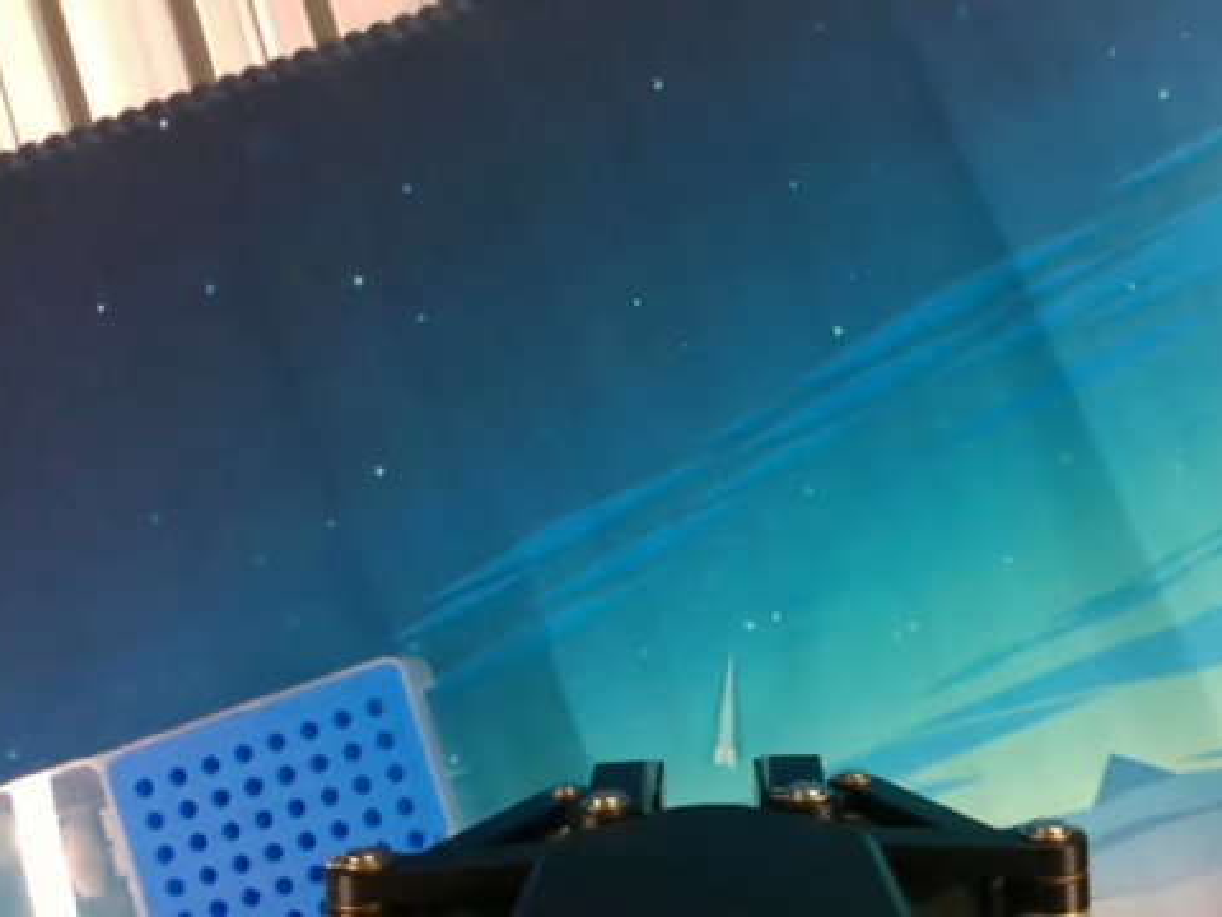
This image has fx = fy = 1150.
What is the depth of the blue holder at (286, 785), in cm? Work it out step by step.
Physical size ≈ 8.1 cm
Opposite edges: (134, 860), (430, 760)
Apparent size = √((430 - 134)² + (860 - 760)²) = 312 px
Distance from the camera = focal length × physical size / apparent size = 1150 × 8.1 / 312 = 29.9 cm
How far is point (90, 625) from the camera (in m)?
0.339
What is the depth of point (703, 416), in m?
0.354
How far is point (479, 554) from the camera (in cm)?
34.7
